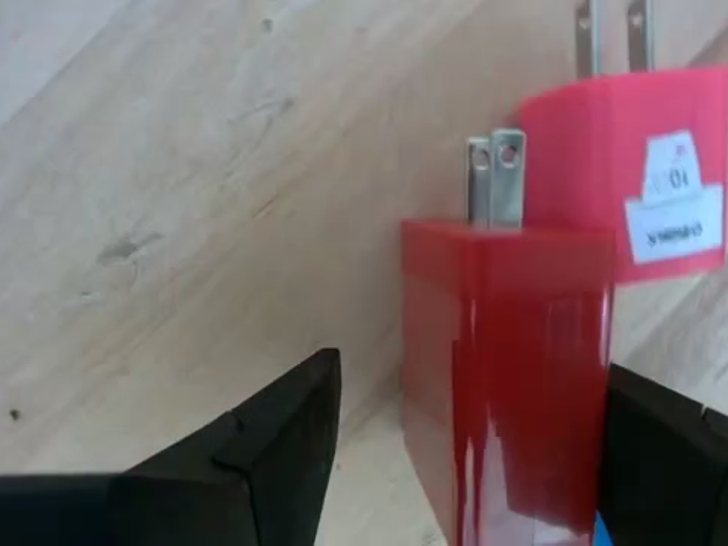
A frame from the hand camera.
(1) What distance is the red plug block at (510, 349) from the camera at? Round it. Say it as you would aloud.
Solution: Three inches
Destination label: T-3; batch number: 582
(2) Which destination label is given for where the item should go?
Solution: The item should go to T-3.
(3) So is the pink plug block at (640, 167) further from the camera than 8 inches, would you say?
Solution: No
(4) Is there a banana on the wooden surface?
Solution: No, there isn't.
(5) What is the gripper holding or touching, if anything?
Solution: A shiny red block with metal prongs
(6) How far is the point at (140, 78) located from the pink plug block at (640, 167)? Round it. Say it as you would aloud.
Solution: Four inches
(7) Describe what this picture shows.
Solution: Two black gripper fingers are around a shiny red block with metal prongs, next to a pinkish-red pronged block with a white label, on a pale wooden surface.
